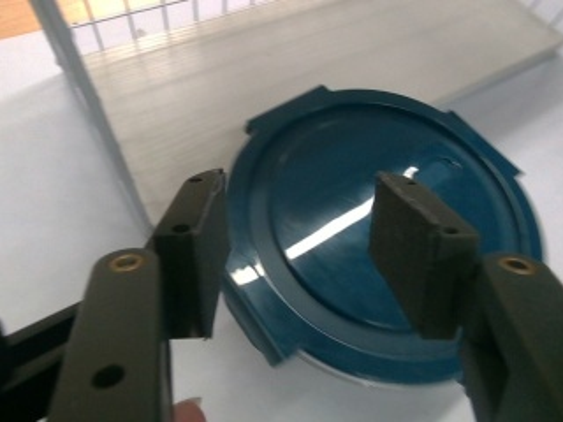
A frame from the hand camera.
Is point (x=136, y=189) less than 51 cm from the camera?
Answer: yes
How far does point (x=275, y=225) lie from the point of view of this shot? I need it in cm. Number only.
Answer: 16.4
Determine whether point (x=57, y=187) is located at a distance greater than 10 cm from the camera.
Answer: yes
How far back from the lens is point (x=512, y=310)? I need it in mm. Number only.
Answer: 62
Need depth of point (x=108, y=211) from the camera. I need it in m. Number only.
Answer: 0.230
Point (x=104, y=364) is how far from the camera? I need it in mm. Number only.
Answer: 53
